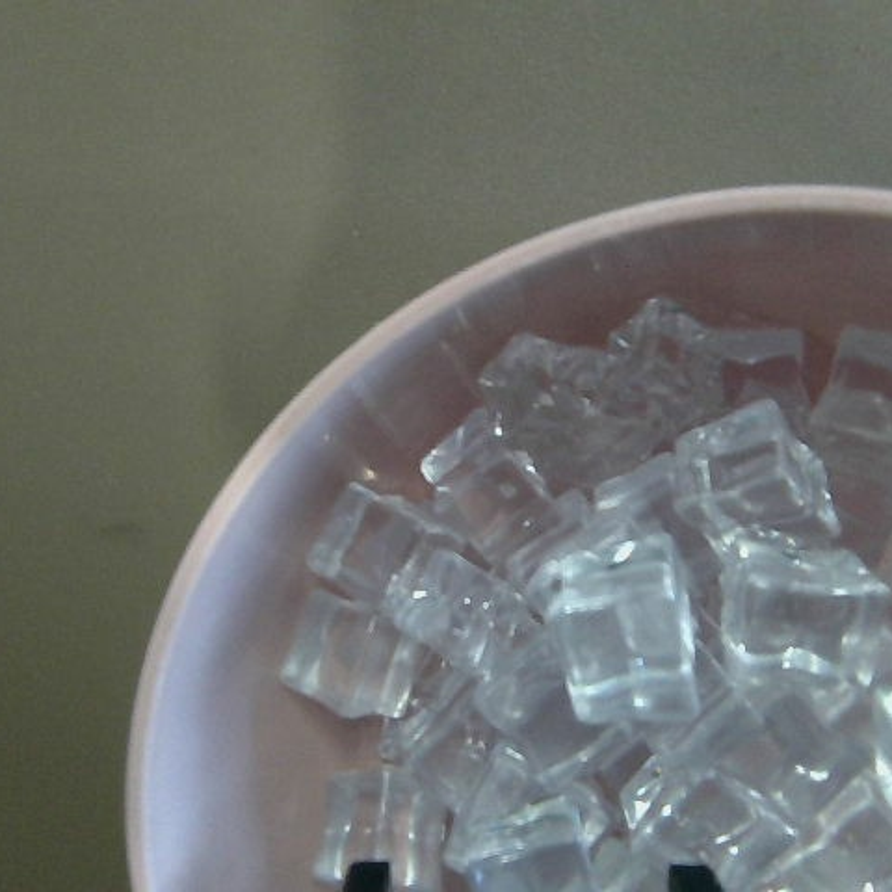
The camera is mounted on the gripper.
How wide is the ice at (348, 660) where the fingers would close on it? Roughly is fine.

3 cm

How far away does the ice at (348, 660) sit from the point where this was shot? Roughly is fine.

18 cm

